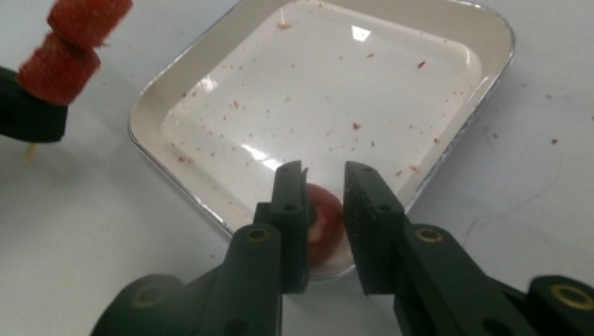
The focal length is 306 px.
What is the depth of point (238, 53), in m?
0.19
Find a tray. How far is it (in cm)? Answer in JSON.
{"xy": [492, 28], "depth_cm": 13.5}
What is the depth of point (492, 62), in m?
0.13
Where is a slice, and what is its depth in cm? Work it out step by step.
Pixel: (323, 226)
Endpoints: (325, 189), (326, 260)
Apparent size = √((326 − 325)² + (260 − 189)²) = 71 px
True size ≈ 2.2 cm
Distance from the camera = focal length × true size / apparent size = 306 × 2.2 / 71 = 9.5 cm
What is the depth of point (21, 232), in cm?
16.6
